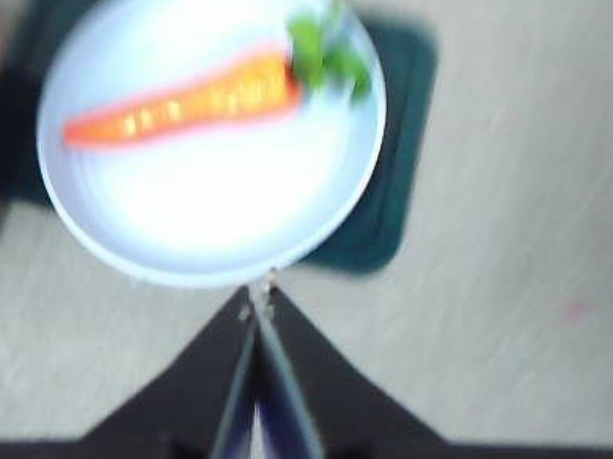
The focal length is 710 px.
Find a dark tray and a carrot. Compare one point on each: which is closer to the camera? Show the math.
Dark tray: pixel (2, 165), depth ≈ 43.2 cm
Carrot: pixel (256, 87), depth ≈ 39.2 cm
Comparison: 39.2 < 43.2
Closer to the camera: carrot
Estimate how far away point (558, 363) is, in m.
0.36
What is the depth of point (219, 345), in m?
0.10
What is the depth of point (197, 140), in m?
0.42
